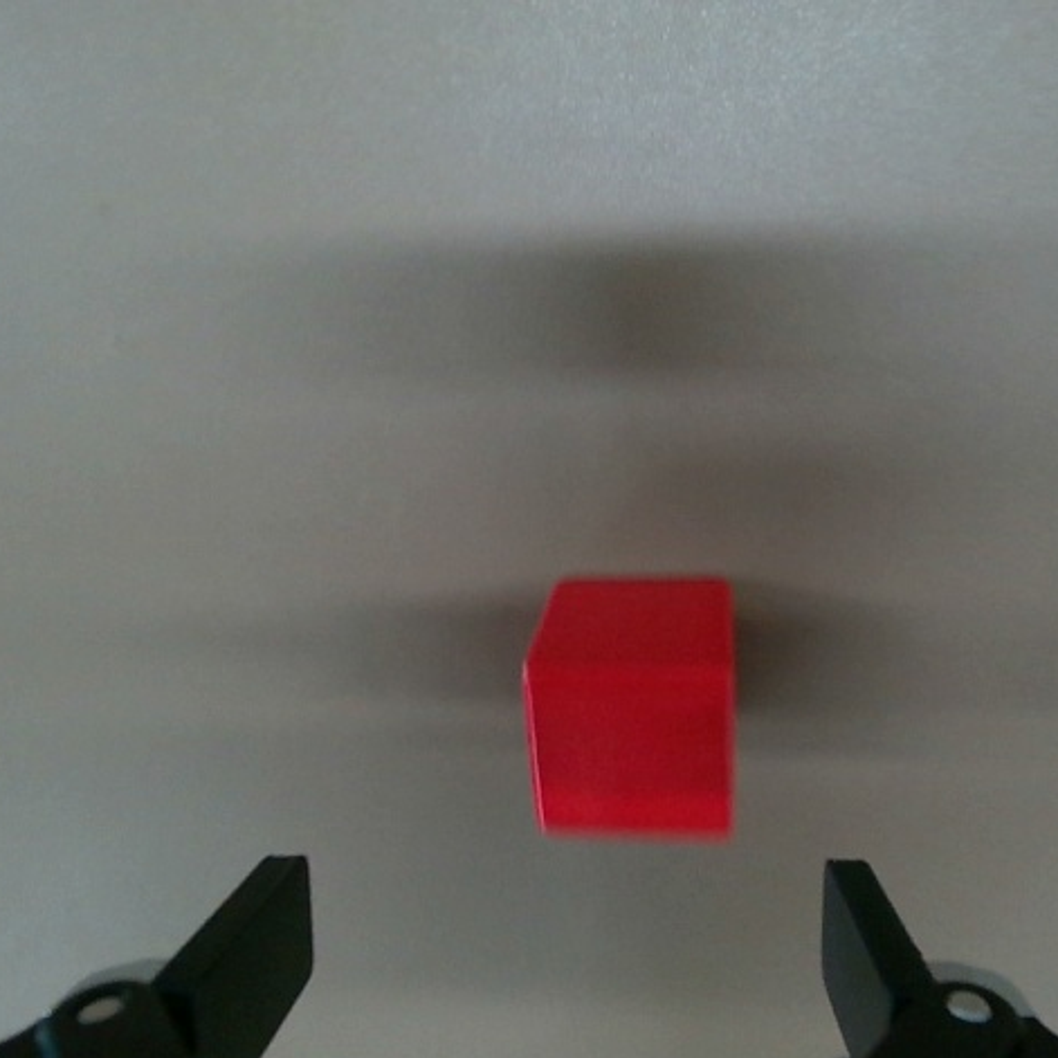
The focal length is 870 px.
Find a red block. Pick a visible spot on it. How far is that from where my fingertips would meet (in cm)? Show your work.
Where the fingertips would meet: pixel (570, 878), depth ≈ 16.4 cm
Red block: pixel (630, 679), depth ≈ 18.9 cm
Ahead = object depth - fingertip depth = 18.9 - 16.4 = 2.5 cm
Right of the fingertips ≈ 1.1 cm
Down from the fingertips ≈ -3.4 cm
Straight-line distance = √(ahead² + right² + down²) = √(2.5² + 1.1² + (-3.4)²) = 4.4 cm
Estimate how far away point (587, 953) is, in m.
0.299
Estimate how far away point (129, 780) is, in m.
0.283
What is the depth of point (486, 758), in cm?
26.7
